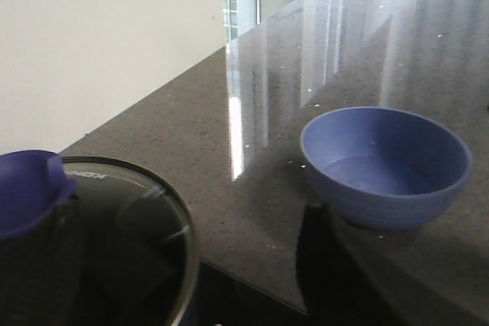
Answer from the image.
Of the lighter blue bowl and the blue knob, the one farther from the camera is the lighter blue bowl.
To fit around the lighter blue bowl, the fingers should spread 13.9 centimetres.
